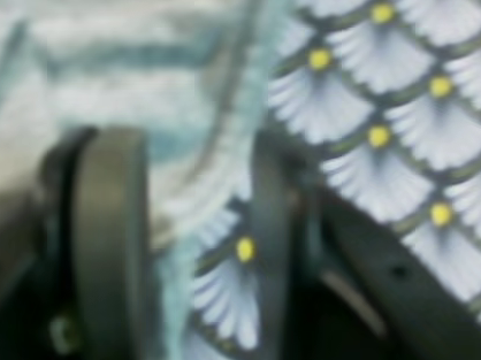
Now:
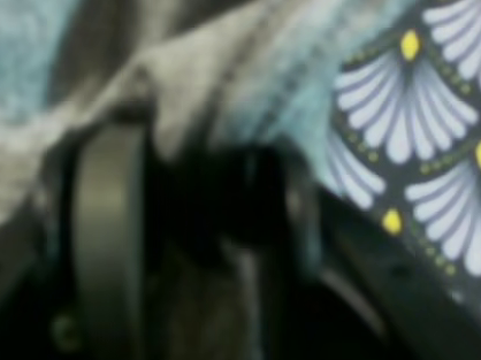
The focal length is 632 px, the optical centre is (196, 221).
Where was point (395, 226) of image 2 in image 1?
hidden
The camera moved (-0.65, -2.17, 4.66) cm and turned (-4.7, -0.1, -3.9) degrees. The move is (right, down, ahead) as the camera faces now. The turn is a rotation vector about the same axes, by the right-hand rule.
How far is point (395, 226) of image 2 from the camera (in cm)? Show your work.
Same point in image 1: hidden, so can't triangulate
Depth ≈ 12.9 cm
